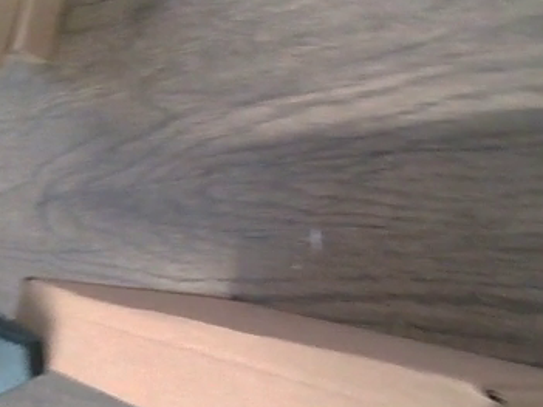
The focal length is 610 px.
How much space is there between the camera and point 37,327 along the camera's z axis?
23.4 cm

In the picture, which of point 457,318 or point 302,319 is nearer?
point 457,318

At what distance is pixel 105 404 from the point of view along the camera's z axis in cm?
41.2

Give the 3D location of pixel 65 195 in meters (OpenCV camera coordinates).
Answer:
(-0.167, -0.007, 0.477)

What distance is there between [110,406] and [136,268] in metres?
0.101

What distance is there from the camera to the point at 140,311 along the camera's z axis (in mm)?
195

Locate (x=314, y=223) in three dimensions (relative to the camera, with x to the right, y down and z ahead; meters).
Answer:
(0.022, 0.011, 0.317)

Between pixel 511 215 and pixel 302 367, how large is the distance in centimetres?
14.1

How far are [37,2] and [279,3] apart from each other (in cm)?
24.7

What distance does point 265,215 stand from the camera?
33.9 centimetres

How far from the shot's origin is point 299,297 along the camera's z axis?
317 millimetres

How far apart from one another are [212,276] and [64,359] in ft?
0.483

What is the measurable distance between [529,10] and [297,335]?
6.74 inches

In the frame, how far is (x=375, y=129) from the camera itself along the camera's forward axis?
30.2 cm

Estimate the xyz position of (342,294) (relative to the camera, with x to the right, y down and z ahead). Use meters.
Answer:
(0.034, 0.045, 0.301)

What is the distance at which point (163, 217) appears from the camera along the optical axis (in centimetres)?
39.6

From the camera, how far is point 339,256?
305mm

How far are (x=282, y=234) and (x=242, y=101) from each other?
0.284 ft

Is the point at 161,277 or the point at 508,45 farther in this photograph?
the point at 161,277

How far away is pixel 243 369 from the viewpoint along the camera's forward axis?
16.3cm

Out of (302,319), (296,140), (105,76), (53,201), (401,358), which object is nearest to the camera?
(401,358)

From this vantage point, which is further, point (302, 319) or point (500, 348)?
point (302, 319)

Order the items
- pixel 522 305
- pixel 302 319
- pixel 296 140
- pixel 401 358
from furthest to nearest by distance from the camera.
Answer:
pixel 296 140 > pixel 302 319 > pixel 522 305 > pixel 401 358
